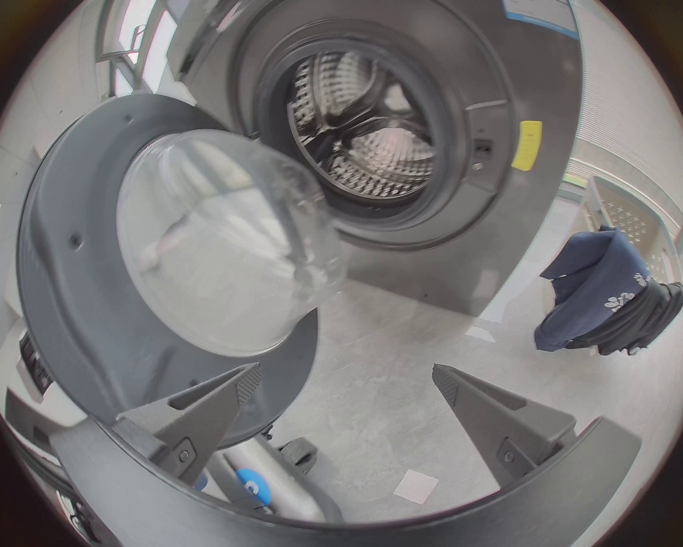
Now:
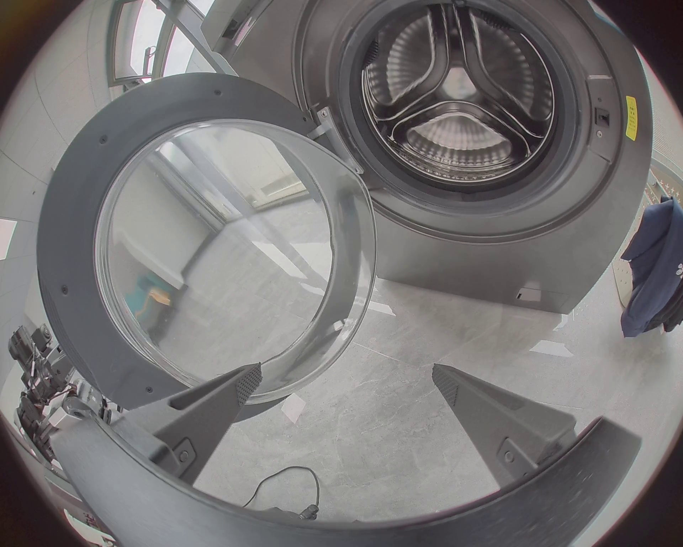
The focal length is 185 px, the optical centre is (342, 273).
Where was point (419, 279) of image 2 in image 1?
[348, 271]
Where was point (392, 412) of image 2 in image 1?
[315, 380]
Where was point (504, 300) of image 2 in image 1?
[417, 297]
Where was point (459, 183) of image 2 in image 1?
[367, 198]
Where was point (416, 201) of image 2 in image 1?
[328, 213]
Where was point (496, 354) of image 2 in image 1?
[404, 342]
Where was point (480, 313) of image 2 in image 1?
[397, 306]
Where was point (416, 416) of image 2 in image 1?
[333, 384]
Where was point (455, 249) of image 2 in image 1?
[365, 252]
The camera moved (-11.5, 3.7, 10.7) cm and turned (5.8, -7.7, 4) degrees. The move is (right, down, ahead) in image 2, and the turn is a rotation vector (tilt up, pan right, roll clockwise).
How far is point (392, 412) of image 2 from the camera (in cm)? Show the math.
In image 1: (315, 380)
Lens distortion: too large to triangulate
Depth by eye ~ 39.7 cm
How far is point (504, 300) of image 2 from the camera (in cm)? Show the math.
In image 1: (417, 297)
Lens distortion: too large to triangulate
Depth by eye ~ 38.1 cm
